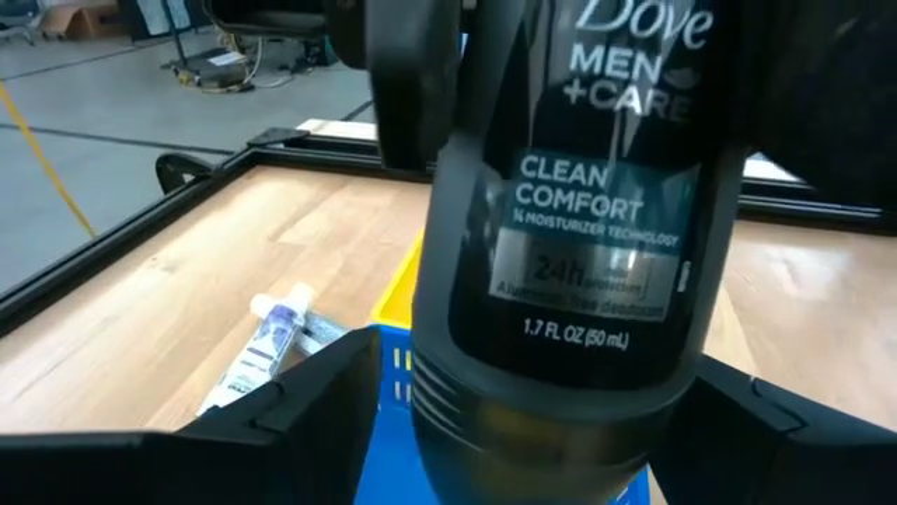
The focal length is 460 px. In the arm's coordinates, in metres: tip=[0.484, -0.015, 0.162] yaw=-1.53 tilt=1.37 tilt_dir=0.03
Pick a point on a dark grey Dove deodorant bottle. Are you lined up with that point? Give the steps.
Dark grey Dove deodorant bottle: at (590, 239)
Spot straight below the gripper: below the picture
Error right in the picture ≈ 0.008 m
Error up in the picture ≈ -0.029 m, ignoring height (the point only appears above the landing spot because of the viewpoint)
Picture right, in the arm's axes = (cos(yaw), sin(yaw)) = (cos(-1.53), sin(-1.53)) = (0.041, -0.999)
Picture up, in the arm's axes = (-sin(yaw), cos(yaw)) = (0.999, 0.041)
Move = error right * picture right + error up * picture up = 0.008 * (0.041, -0.999) + (-0.029) * (0.999, 0.041) = (-0.029, -0.009) m
New position = tip + move = (0.484, -0.015) + (-0.029, -0.009) = (0.455, -0.024) m
Distance to move = sqrt((-0.029)^2 + (-0.009)^2) = 0.030 m
Lined up (within 0.02 m)? 0.030 >= 0.02, so no
